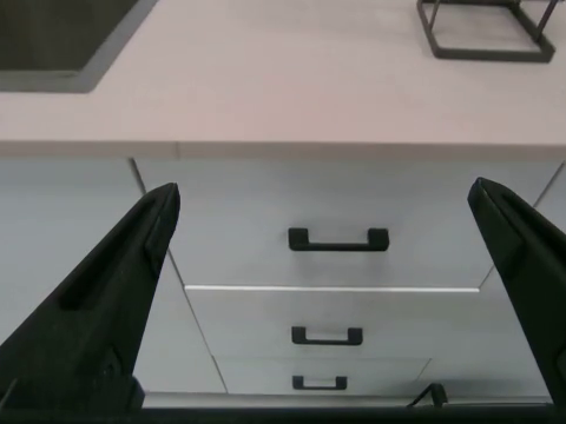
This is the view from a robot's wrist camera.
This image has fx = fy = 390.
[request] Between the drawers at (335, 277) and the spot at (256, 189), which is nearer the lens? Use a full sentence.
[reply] Between the spot at (256, 189) and the drawers at (335, 277), the lens is nearest to the spot at (256, 189).
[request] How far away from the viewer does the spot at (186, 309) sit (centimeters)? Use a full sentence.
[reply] Measured from the camera, the spot at (186, 309) is 49 centimeters away.
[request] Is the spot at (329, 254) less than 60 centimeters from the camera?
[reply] yes
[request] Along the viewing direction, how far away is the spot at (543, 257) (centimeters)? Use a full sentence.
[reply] In this image, the depth of the spot at (543, 257) is roughly 9 centimeters.
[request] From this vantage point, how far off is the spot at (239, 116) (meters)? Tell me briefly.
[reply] The spot at (239, 116) sits 0.29 meters from the camera.
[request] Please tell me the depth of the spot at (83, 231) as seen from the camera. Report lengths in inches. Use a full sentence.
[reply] Along the camera's viewing axis, the spot at (83, 231) is 15 inches out.
